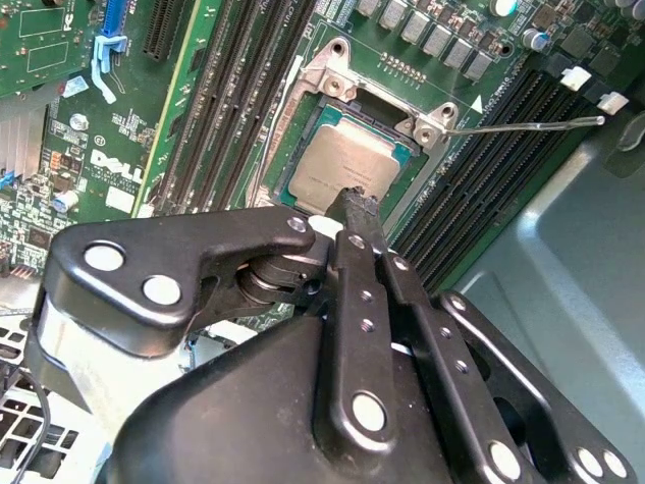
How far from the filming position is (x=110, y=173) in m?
0.204

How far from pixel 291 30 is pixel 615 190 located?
0.499 ft

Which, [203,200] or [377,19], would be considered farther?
[203,200]

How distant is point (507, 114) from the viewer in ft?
0.595

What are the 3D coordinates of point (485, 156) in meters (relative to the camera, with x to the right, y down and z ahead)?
(0.078, -0.041, 0.192)

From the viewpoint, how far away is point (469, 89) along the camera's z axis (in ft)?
0.582

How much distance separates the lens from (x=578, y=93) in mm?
159

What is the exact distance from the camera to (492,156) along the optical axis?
191 millimetres

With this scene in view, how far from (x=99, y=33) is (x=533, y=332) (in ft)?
0.712

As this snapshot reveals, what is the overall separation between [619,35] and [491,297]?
0.127m

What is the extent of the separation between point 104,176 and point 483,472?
209mm

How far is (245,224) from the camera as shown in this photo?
10.1 centimetres

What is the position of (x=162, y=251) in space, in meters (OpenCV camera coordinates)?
(-0.031, 0.002, 0.078)

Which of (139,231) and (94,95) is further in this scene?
(94,95)

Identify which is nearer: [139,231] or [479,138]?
[139,231]

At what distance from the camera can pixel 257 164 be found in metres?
0.198

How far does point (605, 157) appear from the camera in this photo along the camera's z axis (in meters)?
0.181
